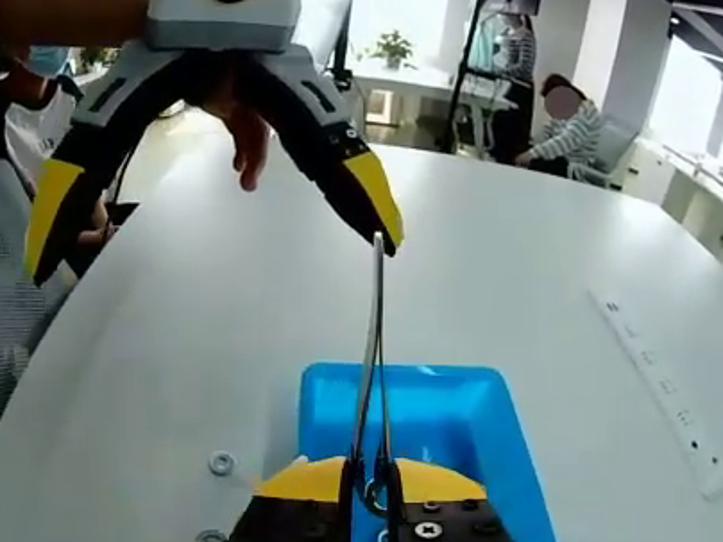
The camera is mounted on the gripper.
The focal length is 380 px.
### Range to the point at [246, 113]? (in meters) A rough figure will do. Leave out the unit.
0.21

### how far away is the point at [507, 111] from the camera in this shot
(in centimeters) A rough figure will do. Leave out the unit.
210

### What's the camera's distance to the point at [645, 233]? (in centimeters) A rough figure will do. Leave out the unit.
62

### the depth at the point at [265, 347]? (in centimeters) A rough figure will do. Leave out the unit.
28

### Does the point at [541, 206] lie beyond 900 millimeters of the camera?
No

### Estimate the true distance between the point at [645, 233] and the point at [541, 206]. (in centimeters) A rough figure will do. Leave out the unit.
27

